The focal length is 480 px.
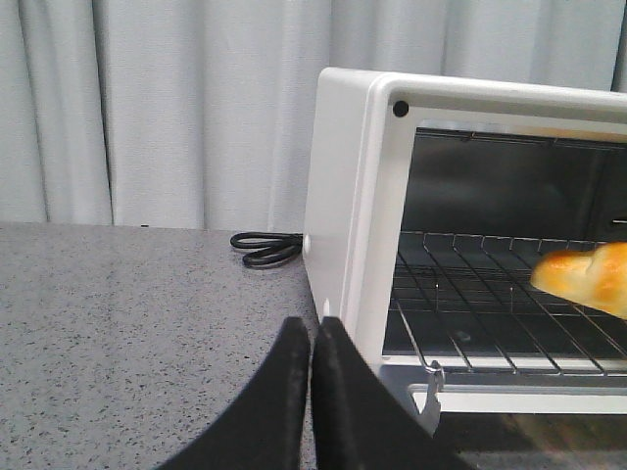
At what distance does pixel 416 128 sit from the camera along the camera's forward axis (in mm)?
258

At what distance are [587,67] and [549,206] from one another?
23.4 cm

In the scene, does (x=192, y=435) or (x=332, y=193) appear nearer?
(x=192, y=435)

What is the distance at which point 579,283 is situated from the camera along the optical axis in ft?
0.941

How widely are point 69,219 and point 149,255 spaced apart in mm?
148

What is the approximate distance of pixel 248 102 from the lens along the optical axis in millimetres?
579

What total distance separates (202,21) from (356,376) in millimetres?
542

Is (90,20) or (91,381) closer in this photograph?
(91,381)

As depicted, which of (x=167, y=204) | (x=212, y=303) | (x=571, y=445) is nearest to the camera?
(x=571, y=445)

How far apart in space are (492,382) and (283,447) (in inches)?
9.62

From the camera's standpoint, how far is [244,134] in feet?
1.935

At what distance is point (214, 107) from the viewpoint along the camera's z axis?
577mm

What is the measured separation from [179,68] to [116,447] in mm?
406

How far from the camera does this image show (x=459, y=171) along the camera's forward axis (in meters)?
0.474

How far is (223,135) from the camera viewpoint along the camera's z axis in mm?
588

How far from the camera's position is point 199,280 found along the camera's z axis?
46.9 centimetres

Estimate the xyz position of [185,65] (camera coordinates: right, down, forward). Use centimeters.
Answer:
(-14.4, -16.9, 54.5)

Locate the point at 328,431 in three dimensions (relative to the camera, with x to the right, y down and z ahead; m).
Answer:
(0.002, 0.032, 0.073)

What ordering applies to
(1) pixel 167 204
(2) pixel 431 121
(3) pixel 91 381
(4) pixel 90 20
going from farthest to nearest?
(1) pixel 167 204 → (4) pixel 90 20 → (3) pixel 91 381 → (2) pixel 431 121

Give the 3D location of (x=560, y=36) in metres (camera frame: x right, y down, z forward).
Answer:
(0.300, -0.218, 0.594)

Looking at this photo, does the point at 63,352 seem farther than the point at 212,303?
No

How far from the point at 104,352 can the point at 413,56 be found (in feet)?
1.481

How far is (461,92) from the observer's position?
0.233 metres
